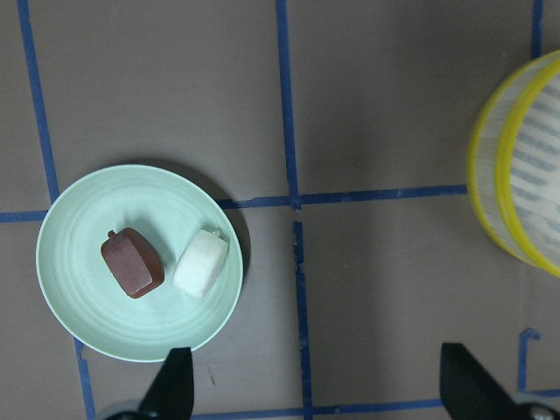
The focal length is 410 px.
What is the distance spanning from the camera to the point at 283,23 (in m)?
0.385

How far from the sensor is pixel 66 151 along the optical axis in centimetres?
40.2

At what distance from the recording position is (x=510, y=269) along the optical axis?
433 millimetres

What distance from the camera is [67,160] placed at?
0.404m

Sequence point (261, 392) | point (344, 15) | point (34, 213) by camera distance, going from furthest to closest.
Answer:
point (261, 392)
point (34, 213)
point (344, 15)

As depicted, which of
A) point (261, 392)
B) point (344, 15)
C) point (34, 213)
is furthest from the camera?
point (261, 392)

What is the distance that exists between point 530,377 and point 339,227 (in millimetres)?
282

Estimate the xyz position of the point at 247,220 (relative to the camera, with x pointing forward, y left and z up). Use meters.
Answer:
(0.418, 0.036, -0.009)

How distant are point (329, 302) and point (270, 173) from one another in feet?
0.498

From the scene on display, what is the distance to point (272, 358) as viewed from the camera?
44.7 centimetres

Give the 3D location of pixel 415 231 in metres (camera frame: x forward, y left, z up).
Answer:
(0.423, -0.138, -0.021)

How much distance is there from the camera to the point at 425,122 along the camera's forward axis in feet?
1.323

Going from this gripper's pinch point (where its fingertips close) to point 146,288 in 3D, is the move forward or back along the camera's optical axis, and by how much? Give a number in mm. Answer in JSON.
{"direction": "forward", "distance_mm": 219}

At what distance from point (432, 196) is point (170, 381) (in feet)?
1.166

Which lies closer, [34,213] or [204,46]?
[204,46]

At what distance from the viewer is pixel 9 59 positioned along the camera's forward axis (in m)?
0.386

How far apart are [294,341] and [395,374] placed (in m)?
0.119

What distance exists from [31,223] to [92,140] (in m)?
0.109

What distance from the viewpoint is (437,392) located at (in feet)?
1.501

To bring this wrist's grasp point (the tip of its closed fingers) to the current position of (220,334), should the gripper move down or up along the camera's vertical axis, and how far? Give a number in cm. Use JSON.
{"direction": "down", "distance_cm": 7.6}

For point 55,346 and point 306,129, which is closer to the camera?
point 306,129

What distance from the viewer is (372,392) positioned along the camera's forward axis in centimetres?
45.6

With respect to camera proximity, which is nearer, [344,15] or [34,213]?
[344,15]

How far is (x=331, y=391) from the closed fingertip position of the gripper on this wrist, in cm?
33.1

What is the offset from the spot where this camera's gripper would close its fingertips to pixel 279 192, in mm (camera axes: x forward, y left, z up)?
(253, 15, 77)

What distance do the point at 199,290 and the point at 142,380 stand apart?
150 millimetres

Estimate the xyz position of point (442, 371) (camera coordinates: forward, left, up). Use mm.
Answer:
(146, -58, -58)
